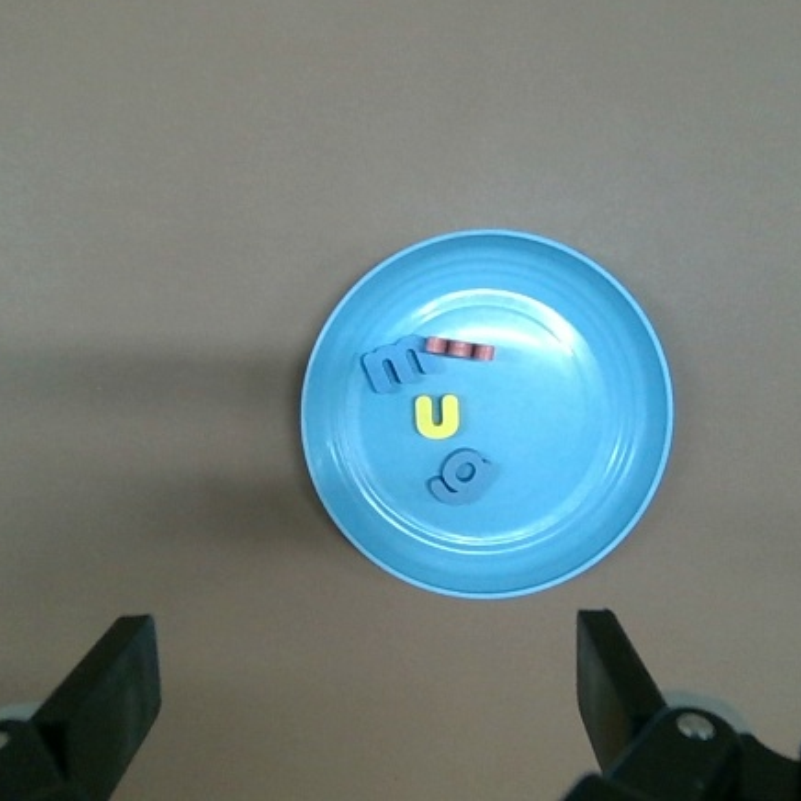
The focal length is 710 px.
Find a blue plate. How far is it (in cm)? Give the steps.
Pixel: (504, 506)
Opposite edges: (302, 414), (673, 414)
Apparent size = 673 − 302 = 371 px
Real size ≈ 19.7 cm
Distance = focal length × real size / apparent size = 710 × 19.7 / 371 = 37.7 cm
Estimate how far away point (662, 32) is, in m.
0.39
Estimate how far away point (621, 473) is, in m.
0.39
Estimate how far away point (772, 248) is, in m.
0.40
